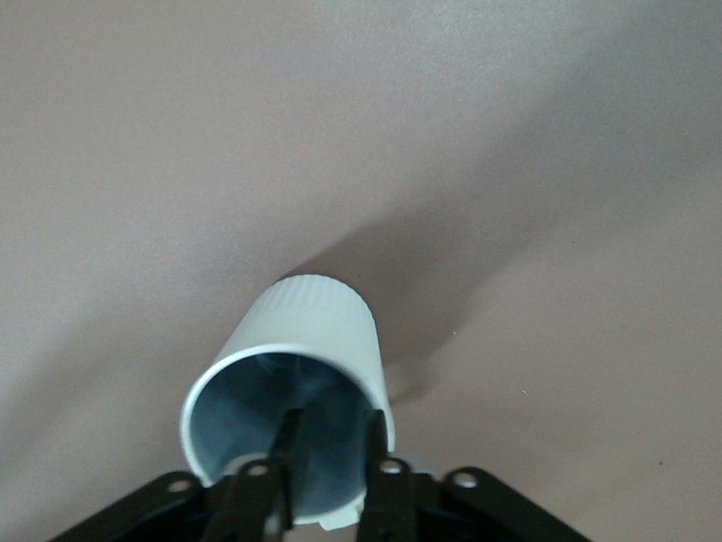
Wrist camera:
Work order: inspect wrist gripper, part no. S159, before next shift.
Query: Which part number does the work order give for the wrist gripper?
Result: The work order gives part number S159.
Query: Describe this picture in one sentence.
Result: A white, hollow cylindrical object with a ridged far end lies on a plain greyish-beige surface, with black gripper fingers reaching its open end.
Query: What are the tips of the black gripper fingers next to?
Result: They are at the open end of the white hollow object.
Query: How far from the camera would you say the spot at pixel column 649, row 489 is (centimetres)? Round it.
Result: Looks like 28 cm.
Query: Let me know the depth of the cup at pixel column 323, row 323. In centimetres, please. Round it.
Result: Close to 18 cm.
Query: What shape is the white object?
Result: A hollow cylinder, roughly
